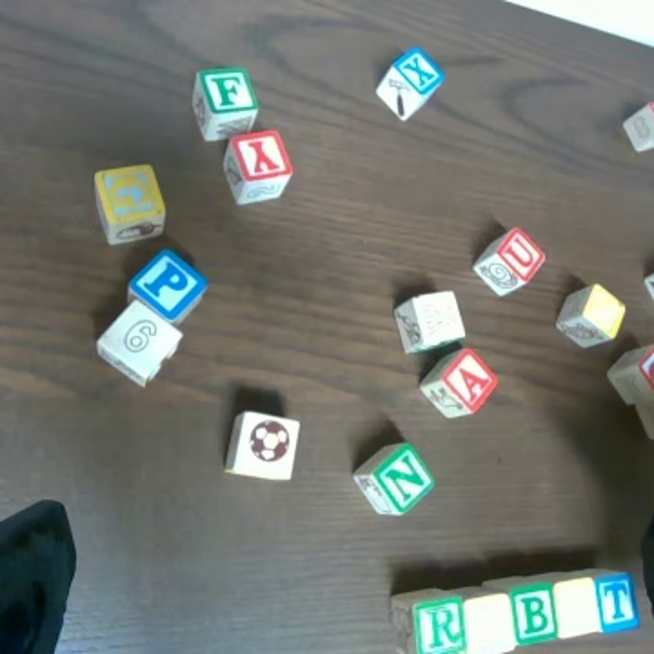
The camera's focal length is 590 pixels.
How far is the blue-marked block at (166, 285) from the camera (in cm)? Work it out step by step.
Actual span: about 3.2 cm
Edge pixels: (144, 267), (193, 307)
Span in pixels = sqrt((193 - 144)^2 + (307 - 267)^2) = 63 px
Depth = focal length * actual span / span in pixels = 590 * 3.2 / 63 = 30.0 cm
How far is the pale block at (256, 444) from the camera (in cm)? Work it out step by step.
Actual span: about 3.3 cm
Edge pixels: (232, 440), (294, 452)
Span in pixels = sqrt((294 - 232)^2 + (452 - 440)^2) = 63 px
Depth = focal length * actual span / span in pixels = 590 * 3.3 / 63 = 30.9 cm
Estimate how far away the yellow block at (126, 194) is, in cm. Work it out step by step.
Actual span: about 3.0 cm
Edge pixels: (99, 199), (158, 190)
Span in pixels = sqrt((158 - 99)^2 + (199 - 190)^2) = 60 px
Depth = focal length * actual span / span in pixels = 590 * 3.0 / 60 = 29.5 cm
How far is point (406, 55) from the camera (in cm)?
40.8
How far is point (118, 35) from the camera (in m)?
0.367
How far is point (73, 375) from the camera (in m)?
0.307
